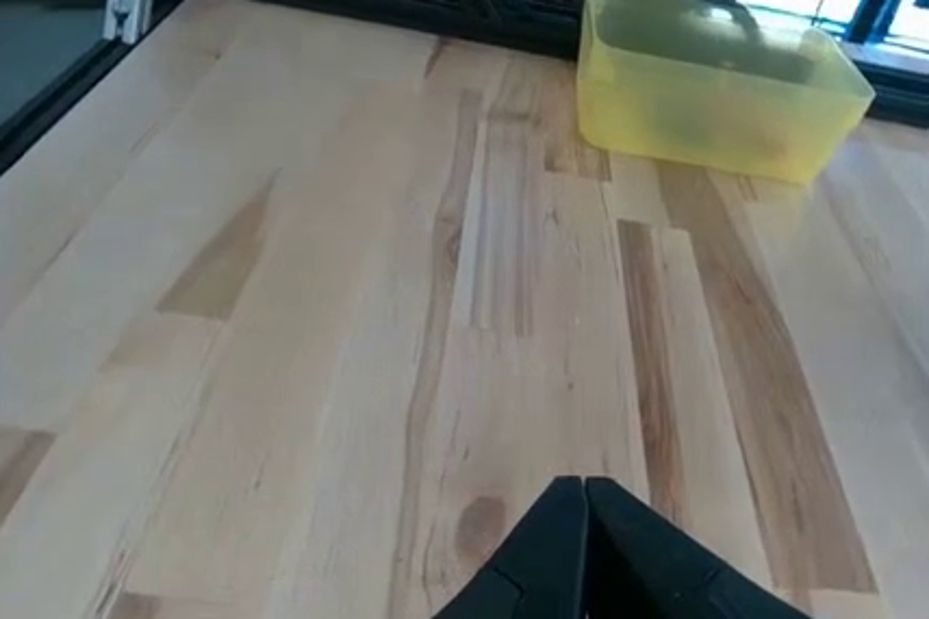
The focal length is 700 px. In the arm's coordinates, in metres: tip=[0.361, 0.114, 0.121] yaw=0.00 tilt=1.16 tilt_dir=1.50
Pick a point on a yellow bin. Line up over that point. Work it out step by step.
Yellow bin: pixel (730, 94)
Spot straight below the gripper: below the picture
Offset right in the picture ≈ 0.129 m
Offset up in the picture ≈ 0.372 m
Picture right, in the arm's axes = (cos(yaw), sin(yaw)) = (cos(0.00), sin(0.00)) = (1.000, 0.000)
Picture up, in the arm's axes = (-sin(yaw), cos(yaw)) = (0.000, 1.000)
Move = offset right × picture right + offset up × picture up = 0.129 × (1.000, 0.000) + 0.372 × (0.000, 1.000) = (0.129, 0.372) m
Goal = tip + move = (0.361, 0.114) + (0.129, 0.372) = (0.490, 0.486) m
Distance to move = √(0.129² + 0.372²) = 0.394 m
Lined up before moving (within 0.02 m)? 0.394 ≥ 0.02, so no
